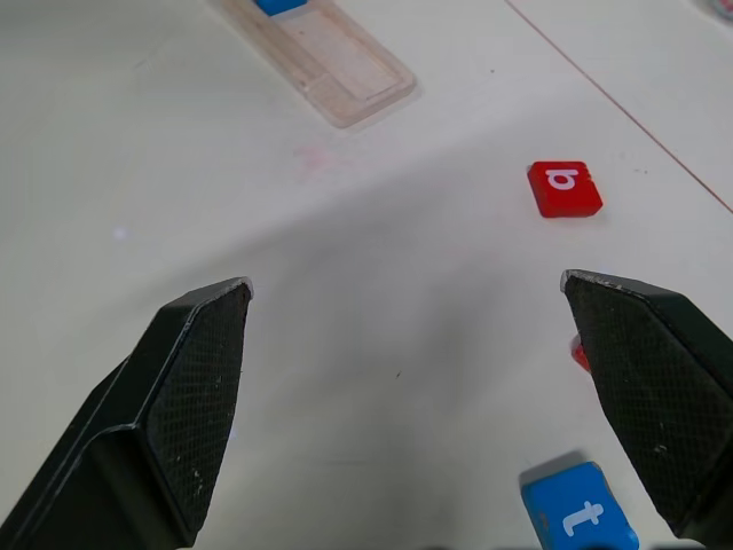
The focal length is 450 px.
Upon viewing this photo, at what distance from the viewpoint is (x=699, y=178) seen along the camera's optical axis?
290 mm

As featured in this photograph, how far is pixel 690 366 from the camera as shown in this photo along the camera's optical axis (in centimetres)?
6.4

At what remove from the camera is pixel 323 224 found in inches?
8.75

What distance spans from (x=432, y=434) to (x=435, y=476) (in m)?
0.015

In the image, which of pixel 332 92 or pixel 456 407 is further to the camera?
pixel 332 92

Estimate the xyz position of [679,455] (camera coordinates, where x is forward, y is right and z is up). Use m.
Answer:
(0.066, 0.048, -0.027)

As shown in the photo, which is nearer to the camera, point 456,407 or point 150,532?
point 150,532

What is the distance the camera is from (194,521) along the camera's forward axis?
0.225 feet

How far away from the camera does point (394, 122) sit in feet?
0.876

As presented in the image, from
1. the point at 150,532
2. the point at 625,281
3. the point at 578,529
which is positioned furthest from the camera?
the point at 578,529

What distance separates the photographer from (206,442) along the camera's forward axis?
0.074 m

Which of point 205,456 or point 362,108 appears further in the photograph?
point 362,108

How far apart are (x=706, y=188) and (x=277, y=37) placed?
0.292 m

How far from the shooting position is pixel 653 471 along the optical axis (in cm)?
7.3

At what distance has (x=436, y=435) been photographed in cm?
18.3

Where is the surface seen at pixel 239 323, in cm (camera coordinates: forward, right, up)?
(9.7, -2.6, -1.0)

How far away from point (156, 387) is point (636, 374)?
76 millimetres

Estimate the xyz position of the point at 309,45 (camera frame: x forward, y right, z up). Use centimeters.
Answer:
(28.7, -3.2, 14.7)

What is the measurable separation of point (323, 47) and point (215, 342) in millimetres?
261

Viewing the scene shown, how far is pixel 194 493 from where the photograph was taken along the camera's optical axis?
2.71 inches

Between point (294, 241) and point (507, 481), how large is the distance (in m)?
0.138

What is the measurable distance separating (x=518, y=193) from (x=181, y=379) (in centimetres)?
23.0

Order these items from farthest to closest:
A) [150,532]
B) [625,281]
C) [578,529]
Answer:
[578,529] > [625,281] > [150,532]
